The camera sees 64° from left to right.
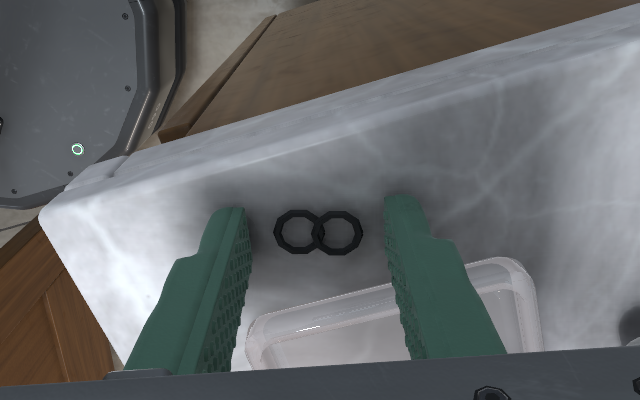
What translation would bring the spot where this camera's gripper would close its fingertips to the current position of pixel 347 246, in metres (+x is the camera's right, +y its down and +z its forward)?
(0.010, 0.006, 0.000)

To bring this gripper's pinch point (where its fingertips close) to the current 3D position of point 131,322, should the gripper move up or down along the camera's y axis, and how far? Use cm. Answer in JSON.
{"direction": "down", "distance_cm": 3.4}

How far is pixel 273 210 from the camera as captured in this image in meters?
0.162

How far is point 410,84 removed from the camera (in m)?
0.168

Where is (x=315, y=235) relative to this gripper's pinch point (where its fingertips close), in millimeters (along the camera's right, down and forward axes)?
(0, 2, -2)

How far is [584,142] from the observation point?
15.2 cm

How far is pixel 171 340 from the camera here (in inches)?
4.04

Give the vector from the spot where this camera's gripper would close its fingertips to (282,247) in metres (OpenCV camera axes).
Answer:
(-0.011, 0.006, 0.001)

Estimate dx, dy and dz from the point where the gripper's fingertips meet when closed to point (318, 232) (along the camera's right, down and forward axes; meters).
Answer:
(0.001, 0.001, -0.002)

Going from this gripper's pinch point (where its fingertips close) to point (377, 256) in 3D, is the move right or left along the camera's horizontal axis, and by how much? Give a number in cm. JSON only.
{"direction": "right", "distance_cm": 2.0}

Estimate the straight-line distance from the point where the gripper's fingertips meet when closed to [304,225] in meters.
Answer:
0.004

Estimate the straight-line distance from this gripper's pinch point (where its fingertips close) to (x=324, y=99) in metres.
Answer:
0.050

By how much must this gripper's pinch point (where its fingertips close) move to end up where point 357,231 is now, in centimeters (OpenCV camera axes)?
(1.3, 0.1, -0.3)

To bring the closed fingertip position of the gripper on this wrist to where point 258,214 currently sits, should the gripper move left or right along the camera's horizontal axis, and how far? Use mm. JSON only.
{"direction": "left", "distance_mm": 18}

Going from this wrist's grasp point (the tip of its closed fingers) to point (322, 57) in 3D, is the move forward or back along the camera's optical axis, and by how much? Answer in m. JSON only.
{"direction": "forward", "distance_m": 0.137}

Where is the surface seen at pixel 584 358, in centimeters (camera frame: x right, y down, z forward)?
(3.7, 2.2, 7.3)

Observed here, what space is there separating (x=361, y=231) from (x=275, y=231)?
0.088 feet

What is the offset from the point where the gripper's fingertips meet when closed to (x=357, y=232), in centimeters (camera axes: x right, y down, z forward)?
(1.3, 0.1, -0.3)
